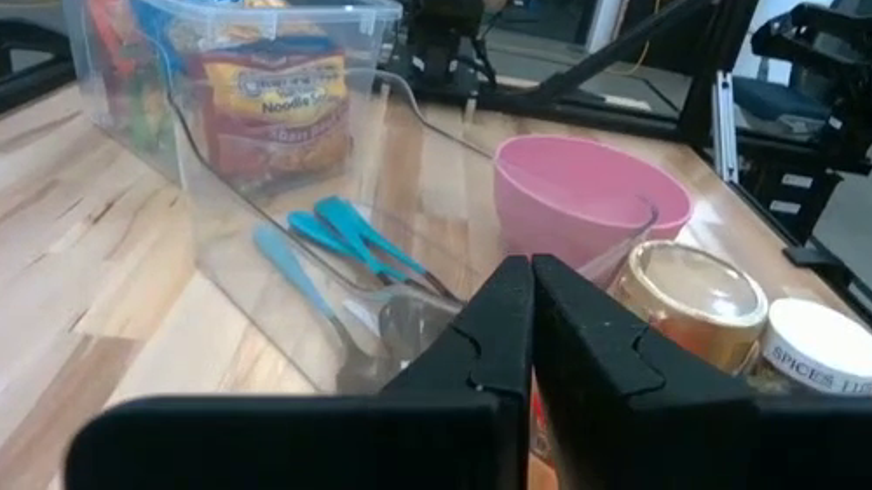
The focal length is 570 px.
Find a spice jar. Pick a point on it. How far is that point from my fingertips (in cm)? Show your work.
Where the fingertips would meet: at (537, 280), depth ≈ 11.0 cm
Spice jar: at (681, 288), depth ≈ 23.1 cm
Ahead = object depth - fingertip depth = 23.1 - 11.0 = 12.1 cm
Right of the fingertips ≈ 7.0 cm
Down from the fingertips ≈ 2.5 cm
Straight-line distance = √(ahead² + right² + down²) = √(12.1² + 7.0² + 2.5²) = 14.2 cm
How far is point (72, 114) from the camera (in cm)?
51.5
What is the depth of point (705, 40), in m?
0.750
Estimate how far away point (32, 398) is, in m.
0.251
